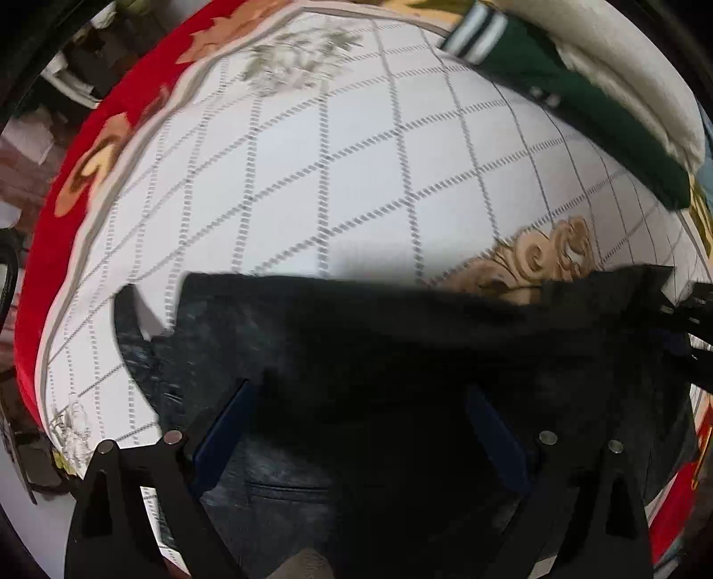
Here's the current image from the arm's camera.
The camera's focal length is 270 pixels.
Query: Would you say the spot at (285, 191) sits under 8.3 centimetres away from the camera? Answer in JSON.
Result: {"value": false}
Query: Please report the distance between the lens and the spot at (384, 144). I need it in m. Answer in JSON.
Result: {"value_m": 0.156}
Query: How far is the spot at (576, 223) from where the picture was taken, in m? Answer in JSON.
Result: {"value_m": 0.151}
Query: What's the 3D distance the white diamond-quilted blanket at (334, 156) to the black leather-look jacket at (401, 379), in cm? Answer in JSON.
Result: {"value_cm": 14.0}
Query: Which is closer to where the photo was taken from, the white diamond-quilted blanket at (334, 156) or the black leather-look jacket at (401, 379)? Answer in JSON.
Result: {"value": "black leather-look jacket"}
